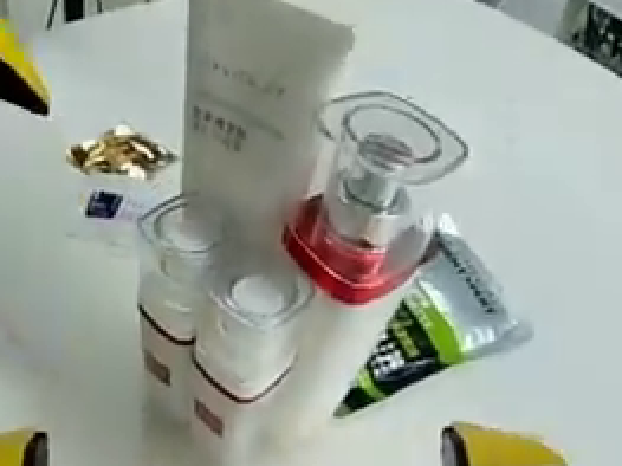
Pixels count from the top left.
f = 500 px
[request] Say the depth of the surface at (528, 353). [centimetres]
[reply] 30.0 centimetres
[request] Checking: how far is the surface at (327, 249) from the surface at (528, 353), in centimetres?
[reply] 22.0 centimetres
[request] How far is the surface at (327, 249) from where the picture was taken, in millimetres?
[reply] 146 millimetres
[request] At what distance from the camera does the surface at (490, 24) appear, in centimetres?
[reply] 86.1 centimetres
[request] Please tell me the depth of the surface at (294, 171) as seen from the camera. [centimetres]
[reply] 15.2 centimetres
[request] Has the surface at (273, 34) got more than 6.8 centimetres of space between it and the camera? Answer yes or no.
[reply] Yes
